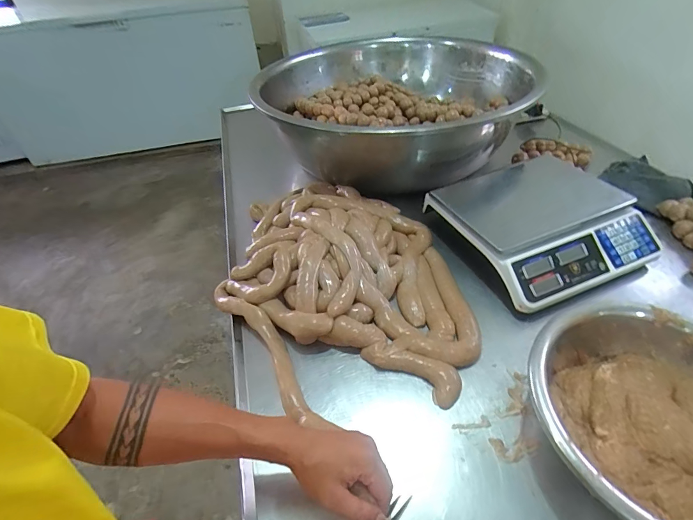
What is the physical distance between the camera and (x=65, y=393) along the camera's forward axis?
11.94 inches

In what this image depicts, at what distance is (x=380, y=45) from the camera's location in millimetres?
1213

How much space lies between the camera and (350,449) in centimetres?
38.6

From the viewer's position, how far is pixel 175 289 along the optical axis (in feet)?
5.793

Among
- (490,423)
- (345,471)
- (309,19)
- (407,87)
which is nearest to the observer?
(345,471)

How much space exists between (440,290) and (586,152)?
0.646 metres

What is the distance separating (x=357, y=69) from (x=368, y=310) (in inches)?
33.15

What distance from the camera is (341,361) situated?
60.0cm

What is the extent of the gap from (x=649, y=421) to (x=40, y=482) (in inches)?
24.35

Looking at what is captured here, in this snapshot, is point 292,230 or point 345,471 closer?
point 345,471

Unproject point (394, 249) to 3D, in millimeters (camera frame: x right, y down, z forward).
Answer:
(101, -22, 757)

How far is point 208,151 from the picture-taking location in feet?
8.414

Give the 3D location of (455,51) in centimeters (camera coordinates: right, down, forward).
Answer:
(33.2, -63.5, 109.6)

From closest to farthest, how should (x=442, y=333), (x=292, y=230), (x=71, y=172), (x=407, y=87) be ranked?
(x=442, y=333), (x=292, y=230), (x=407, y=87), (x=71, y=172)

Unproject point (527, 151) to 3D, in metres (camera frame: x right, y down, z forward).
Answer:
(0.497, -0.299, 0.989)

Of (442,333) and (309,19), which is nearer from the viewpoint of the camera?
(442,333)

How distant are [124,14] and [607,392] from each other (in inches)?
91.18

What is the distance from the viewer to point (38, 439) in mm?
263

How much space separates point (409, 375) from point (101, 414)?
1.317 feet

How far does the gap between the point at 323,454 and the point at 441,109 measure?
898 millimetres

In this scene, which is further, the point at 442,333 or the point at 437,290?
the point at 437,290

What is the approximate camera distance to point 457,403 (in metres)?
0.532

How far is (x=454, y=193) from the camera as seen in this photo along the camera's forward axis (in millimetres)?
782
